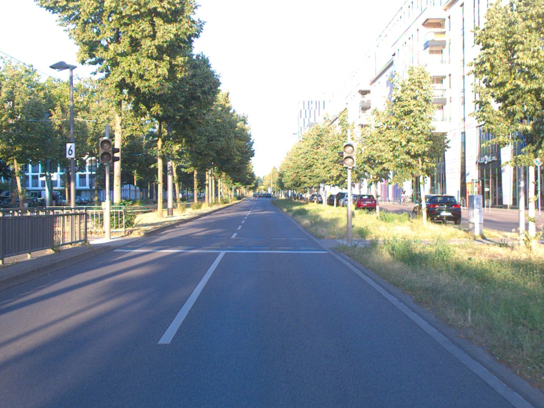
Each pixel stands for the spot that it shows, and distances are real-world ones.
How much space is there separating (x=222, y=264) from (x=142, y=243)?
6492 mm

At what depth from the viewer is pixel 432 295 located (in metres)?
8.96

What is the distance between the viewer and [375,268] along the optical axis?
12.4 m

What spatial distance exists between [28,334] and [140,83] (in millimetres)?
16644

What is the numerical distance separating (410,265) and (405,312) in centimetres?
426

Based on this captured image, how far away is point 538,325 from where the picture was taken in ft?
22.3

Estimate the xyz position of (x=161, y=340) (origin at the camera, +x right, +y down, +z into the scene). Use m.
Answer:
(-1.15, 1.36, 6.61)

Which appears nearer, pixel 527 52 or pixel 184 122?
pixel 527 52

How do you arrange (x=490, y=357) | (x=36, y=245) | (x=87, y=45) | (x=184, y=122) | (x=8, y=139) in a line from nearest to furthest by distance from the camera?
(x=490, y=357) → (x=36, y=245) → (x=87, y=45) → (x=184, y=122) → (x=8, y=139)

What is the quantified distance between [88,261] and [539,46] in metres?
11.0

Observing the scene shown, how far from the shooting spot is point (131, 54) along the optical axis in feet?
83.4

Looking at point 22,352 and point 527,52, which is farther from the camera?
point 527,52

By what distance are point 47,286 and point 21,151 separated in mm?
35780

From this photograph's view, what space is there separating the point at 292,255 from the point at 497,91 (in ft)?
20.4

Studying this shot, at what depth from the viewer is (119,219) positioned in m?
23.8

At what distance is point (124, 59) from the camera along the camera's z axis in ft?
73.6

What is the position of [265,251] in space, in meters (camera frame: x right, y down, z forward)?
(-0.18, 1.23, 17.24)

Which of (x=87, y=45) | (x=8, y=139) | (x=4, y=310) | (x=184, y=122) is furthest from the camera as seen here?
(x=8, y=139)

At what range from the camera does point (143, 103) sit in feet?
86.4

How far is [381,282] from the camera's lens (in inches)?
421

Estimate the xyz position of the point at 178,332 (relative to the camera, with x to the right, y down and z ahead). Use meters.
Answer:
(-1.04, 1.35, 7.00)

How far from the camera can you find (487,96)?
47.6ft

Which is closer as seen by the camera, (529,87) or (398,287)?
(398,287)
